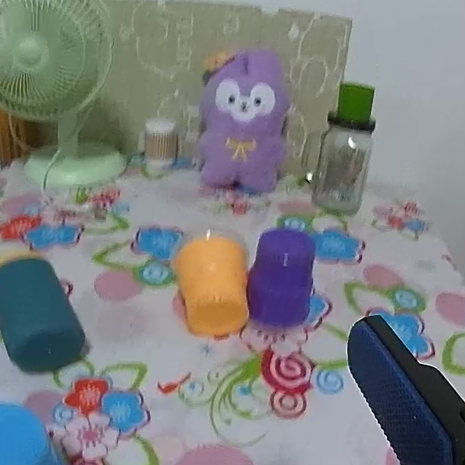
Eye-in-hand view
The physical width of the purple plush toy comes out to 5.1 inches.
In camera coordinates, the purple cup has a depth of 14.2 inches.
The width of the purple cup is 2.3 inches.
